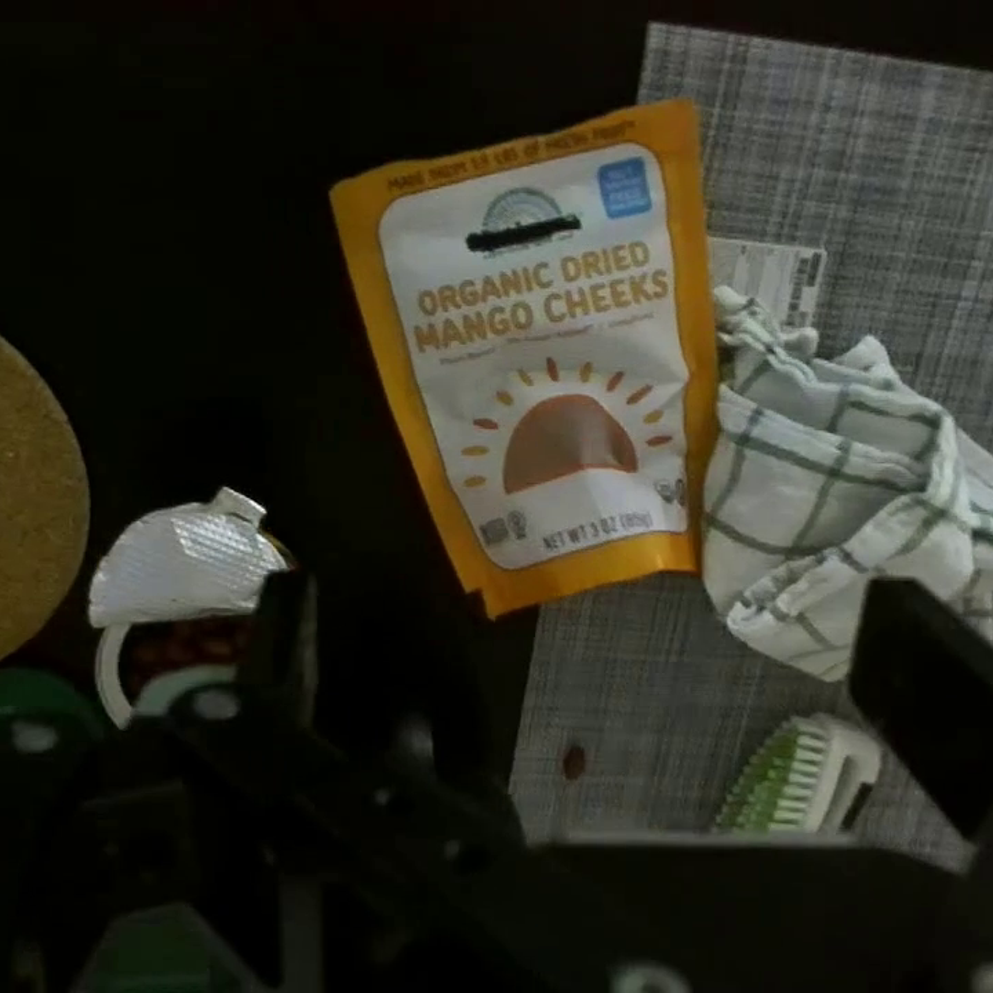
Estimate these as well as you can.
Prompt: Teleop here, how wide is the orange pouch at (522, 243) so I can set the jaws in centimeters? Answer in a sentence.
Response: I'd say 13.5 centimeters.

